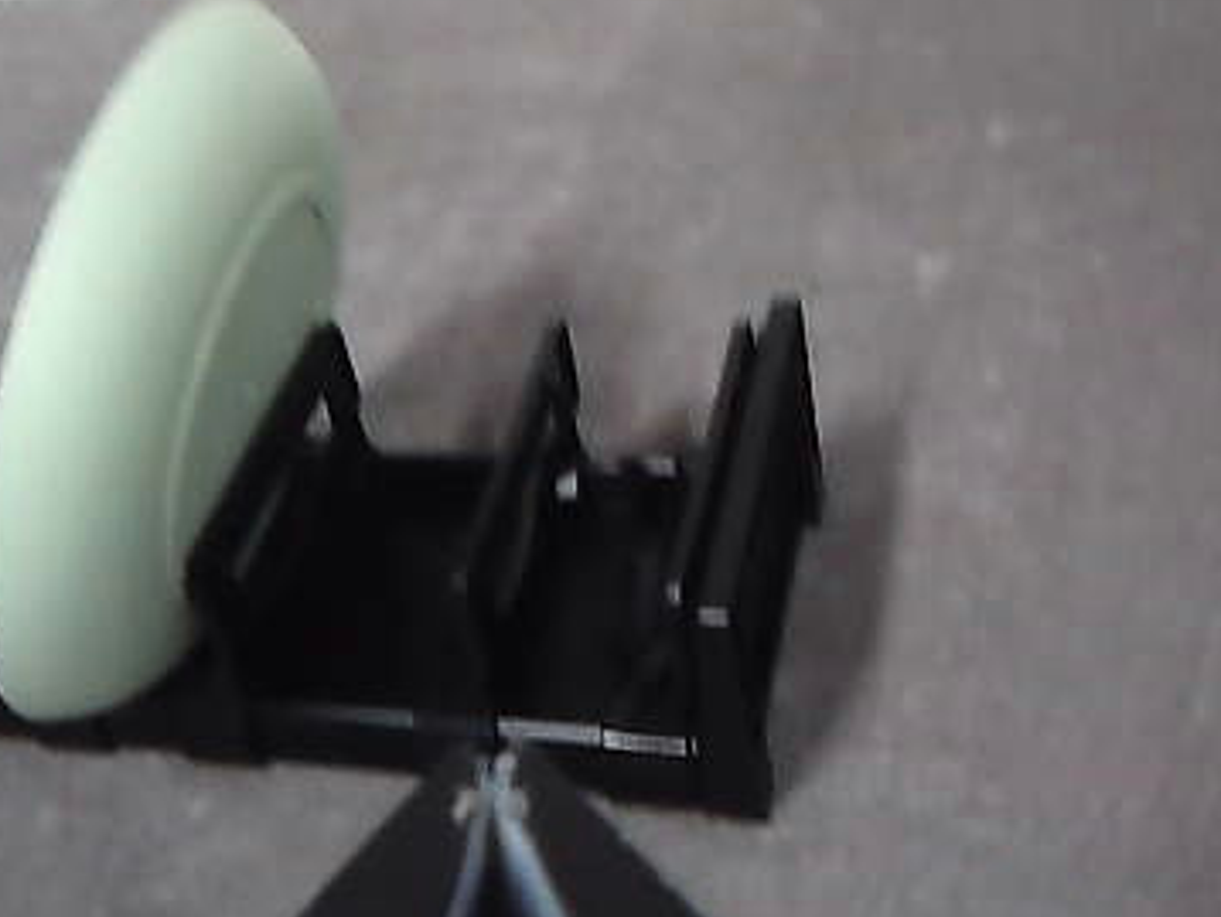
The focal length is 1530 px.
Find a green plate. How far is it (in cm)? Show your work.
Location: (155, 458)
Edges: (3, 701), (291, 30)
Apparent size = √((291 - 3)² + (701 - 30)²) = 730 px
Real size ≈ 18.1 cm
Depth = focal length · real size / apparent size = 1530 · 18.1 / 730 = 37.9 cm
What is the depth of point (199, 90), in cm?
34.7
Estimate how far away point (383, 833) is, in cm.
11.0
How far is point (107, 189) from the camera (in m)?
0.327
